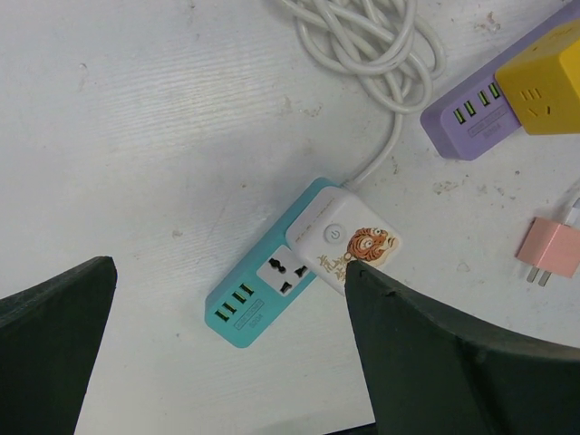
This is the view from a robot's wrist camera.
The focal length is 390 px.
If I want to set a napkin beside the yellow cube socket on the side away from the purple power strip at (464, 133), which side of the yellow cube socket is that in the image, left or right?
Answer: right
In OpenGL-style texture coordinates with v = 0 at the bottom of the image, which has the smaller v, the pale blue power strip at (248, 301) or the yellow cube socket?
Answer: the pale blue power strip
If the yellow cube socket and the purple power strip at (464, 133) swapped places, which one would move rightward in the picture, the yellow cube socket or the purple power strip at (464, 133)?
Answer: the purple power strip
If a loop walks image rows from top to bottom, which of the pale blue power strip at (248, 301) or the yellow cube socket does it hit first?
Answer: the yellow cube socket
